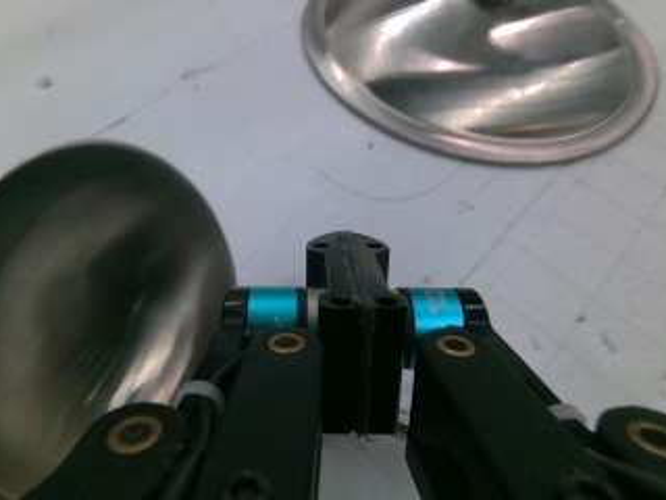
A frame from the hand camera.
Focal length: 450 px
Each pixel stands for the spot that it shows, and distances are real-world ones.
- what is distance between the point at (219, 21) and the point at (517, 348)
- As the crow flies, the point at (219, 21) to the point at (517, 348) is 17.5cm.
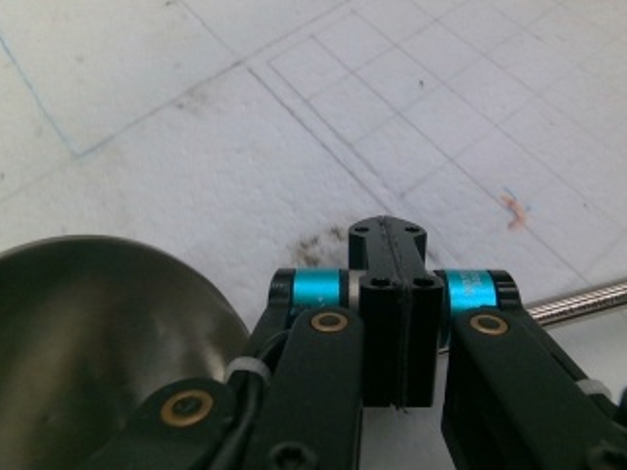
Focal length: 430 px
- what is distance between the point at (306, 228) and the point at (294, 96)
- As the crow flies, the point at (306, 228) to the point at (294, 96) is 4.9cm.
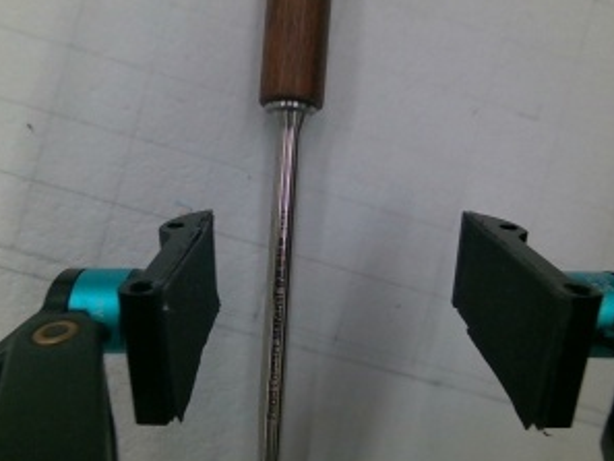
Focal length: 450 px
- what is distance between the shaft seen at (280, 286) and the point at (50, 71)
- As the crow flies, the shaft seen at (280, 286) to the point at (50, 71) is 8.8cm.
